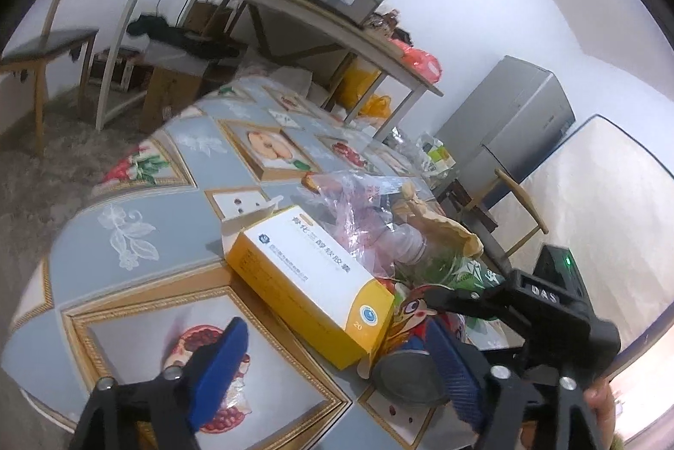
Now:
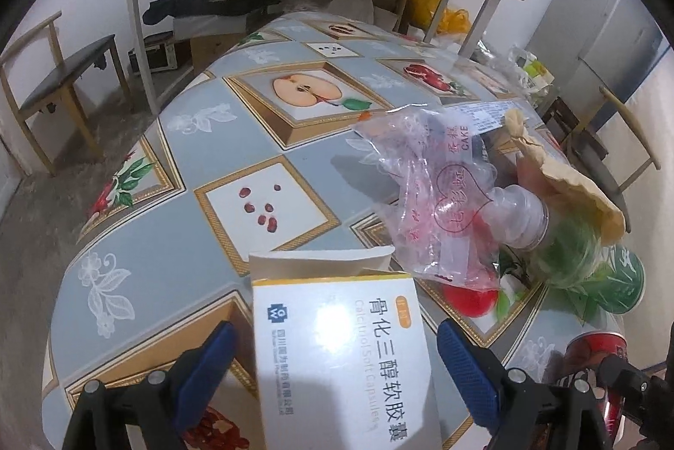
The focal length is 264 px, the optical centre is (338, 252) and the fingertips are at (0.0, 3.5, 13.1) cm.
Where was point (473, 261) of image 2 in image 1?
[377, 265]
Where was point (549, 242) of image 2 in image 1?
[427, 260]
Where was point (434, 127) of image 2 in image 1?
[358, 186]
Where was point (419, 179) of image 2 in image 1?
[347, 213]
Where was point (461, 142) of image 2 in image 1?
[375, 195]
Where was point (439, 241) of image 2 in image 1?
[357, 249]
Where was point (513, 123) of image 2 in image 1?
[407, 191]
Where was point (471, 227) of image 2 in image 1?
[376, 244]
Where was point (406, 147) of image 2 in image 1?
[342, 194]
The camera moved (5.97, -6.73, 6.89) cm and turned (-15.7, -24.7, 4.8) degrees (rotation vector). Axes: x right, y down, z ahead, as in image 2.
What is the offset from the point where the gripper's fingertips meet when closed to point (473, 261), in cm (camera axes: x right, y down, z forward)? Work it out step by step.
In image 1: (377, 265)
Lens distortion: small
Corrected for the turn = (377, 265) rotated by (15.7, 24.7, -4.8) degrees = (512, 176)
Shift in y = 176 - 261 = -85 px
Pixels from centre = 176 - 252 = -76 px
Depth = (focal length * move down - pixels from centre * move ahead) / shift = (264 * (-6.73) - (-76) * 6.89) / (-85) = (-1776.72 - (-523.64)) / (-85) = -1253.08 / (-85) = 14.7 cm
Right of the camera: about 8.3 cm
Down from the camera: about 0.6 cm
Offset = (right, down, depth) - fingertips = (8.3, 0.6, 14.7) - (0.0, 3.5, 13.1) = (8.3, -2.9, 1.6) cm
If I closed now, would that point be between the fingertips? no
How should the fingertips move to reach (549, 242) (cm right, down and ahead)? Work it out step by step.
In image 1: (427, 260)
Lens distortion: significant, but it mostly cancels in the depth
Corrected for the turn = (427, 260) rotated by (15.7, 24.7, -4.8) degrees = (592, 160)
Shift in y = 160 - 242 = -82 px
Pixels from centre = 160 - 252 = -92 px
Depth = (focal length * move down - pixels from centre * move ahead) / shift = (264 * (-6.73) - (-92) * 6.89) / (-82) = (-1776.72 - (-633.88)) / (-82) = -1142.84 / (-82) = 13.9 cm
Right of the camera: about 14.7 cm
Down from the camera: about -0.7 cm
Offset = (right, down, depth) - fingertips = (14.7, -0.7, 13.9) - (0.0, 3.5, 13.1) = (14.7, -4.2, 0.8) cm
If I closed now, would that point be between the fingertips? no
